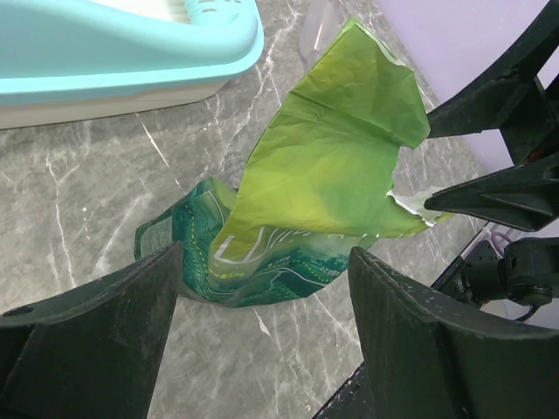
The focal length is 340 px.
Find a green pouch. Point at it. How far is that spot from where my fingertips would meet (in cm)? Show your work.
Where the fingertips would meet: pixel (264, 252), depth ≈ 14.9 cm
Green pouch: pixel (271, 242), depth ≈ 22.2 cm
Forward = object depth - fingertip depth = 22.2 - 14.9 = 7.3 cm
Right of the fingertips ≈ 0.1 cm
Down from the fingertips ≈ 0.2 cm
Distance = √(forward² + right² + down²) = √(7.3² + 0.1² + 0.2²) = 7.3 cm
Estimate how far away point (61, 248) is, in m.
0.325
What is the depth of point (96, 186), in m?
0.357
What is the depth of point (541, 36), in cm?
21.4
